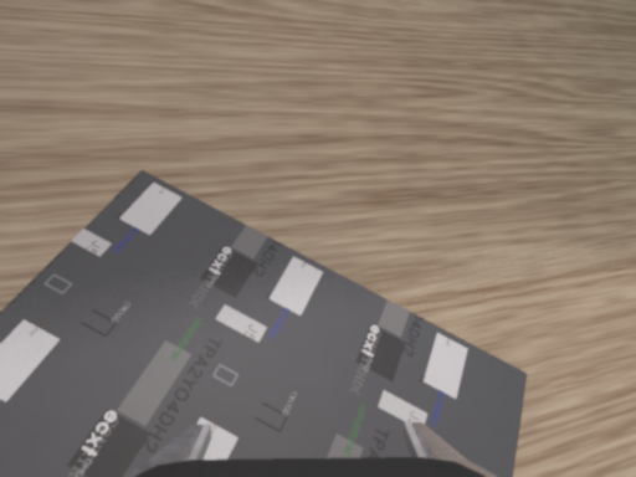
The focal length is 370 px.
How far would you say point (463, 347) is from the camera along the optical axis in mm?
177

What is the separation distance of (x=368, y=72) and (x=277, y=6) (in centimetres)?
9.1

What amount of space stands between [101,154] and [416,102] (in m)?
0.21

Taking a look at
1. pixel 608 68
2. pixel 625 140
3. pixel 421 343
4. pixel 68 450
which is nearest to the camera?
pixel 68 450

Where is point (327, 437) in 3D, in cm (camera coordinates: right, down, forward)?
(0.4, 7.9, 14.7)

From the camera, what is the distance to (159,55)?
238 millimetres

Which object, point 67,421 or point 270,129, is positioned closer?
point 67,421

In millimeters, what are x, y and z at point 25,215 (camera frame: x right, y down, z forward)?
(-136, -11, 172)

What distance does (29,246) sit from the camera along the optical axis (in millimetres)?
166

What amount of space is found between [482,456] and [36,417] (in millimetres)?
172

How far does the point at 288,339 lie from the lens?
0.16 meters

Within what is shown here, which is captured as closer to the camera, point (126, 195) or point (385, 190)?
point (126, 195)

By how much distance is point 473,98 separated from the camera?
0.945 ft

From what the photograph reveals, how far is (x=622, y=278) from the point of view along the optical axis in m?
0.23

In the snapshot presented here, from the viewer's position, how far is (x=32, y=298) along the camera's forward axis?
0.15 meters

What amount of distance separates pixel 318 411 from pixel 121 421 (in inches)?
2.89

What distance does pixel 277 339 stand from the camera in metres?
0.16
